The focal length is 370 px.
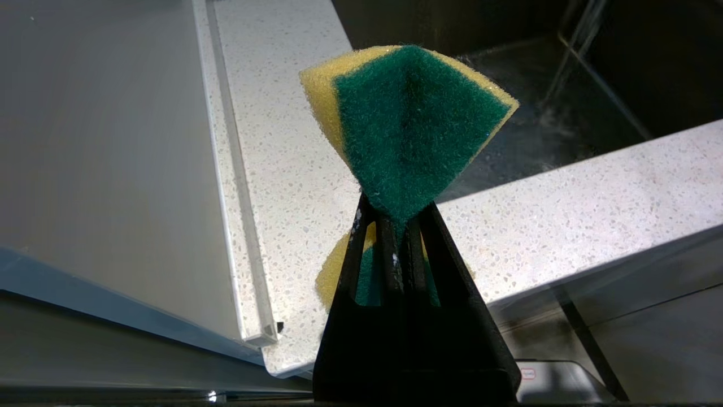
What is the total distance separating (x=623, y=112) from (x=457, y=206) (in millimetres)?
547

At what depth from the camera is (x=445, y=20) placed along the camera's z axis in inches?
26.28

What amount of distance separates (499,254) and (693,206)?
192mm

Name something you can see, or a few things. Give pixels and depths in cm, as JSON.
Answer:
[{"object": "speckled countertop", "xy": [565, 210], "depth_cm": 34.3}]

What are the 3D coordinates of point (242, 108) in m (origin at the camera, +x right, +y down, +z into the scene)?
(-0.138, -0.116, 0.423)

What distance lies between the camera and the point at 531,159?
651mm

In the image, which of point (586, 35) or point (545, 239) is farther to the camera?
point (586, 35)

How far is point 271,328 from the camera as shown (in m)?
0.294

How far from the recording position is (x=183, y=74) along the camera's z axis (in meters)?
0.332

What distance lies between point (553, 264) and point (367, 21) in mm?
503

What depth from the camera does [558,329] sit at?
0.883m

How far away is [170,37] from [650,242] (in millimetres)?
472

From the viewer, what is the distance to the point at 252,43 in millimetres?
478

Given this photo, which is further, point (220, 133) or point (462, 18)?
point (462, 18)

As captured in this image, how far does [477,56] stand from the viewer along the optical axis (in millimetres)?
751

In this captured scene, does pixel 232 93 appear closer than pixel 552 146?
Yes

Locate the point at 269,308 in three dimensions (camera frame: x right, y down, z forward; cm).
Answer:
(-7.8, 8.3, 30.6)

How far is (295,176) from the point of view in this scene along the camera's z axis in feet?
1.224
